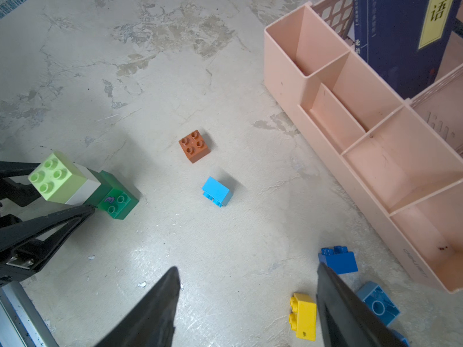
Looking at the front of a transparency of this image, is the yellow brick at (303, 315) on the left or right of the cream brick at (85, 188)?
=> Right.
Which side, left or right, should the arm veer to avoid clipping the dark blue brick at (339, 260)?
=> Left.
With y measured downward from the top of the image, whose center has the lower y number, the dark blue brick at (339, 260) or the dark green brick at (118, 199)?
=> The dark green brick.
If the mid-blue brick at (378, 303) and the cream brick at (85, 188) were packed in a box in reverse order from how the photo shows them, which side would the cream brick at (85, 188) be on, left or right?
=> Right.
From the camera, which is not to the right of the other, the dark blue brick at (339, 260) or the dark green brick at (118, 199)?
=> The dark green brick.
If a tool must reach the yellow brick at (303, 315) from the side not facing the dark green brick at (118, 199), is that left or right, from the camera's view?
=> Right.
